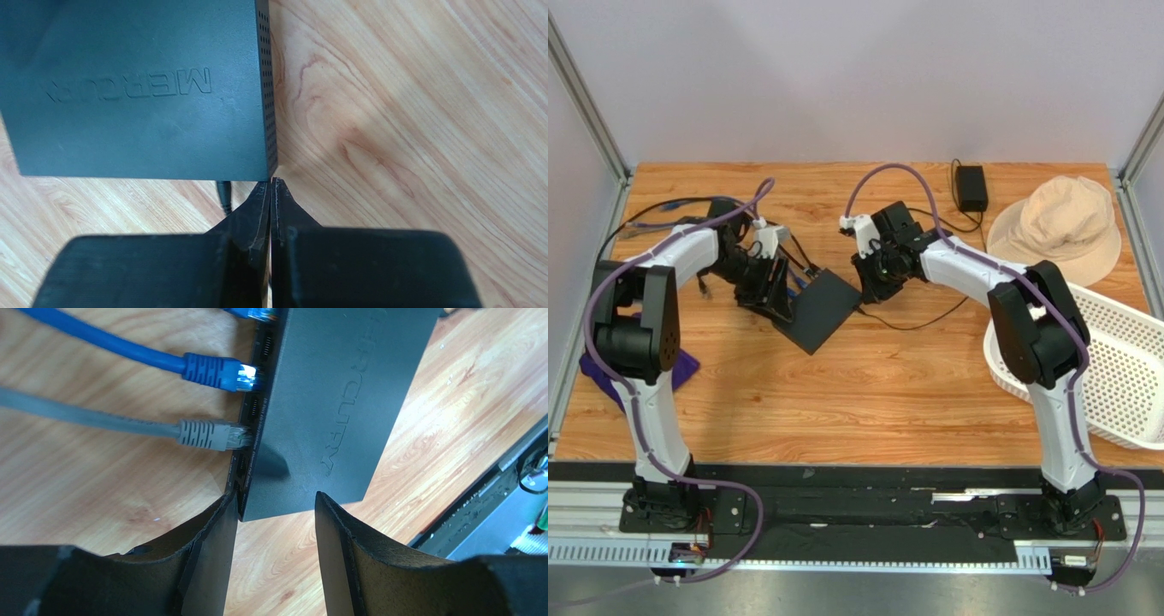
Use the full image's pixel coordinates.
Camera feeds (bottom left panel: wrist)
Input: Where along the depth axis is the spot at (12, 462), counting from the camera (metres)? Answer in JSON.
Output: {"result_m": 0.106}
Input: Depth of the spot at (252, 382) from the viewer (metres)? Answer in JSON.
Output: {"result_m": 0.125}
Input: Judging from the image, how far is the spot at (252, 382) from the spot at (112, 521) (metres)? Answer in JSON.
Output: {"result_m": 0.098}
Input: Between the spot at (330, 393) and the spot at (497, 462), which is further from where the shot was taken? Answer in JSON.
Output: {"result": "spot at (497, 462)"}
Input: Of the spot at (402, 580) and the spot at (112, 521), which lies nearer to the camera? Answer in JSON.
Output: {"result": "spot at (402, 580)"}
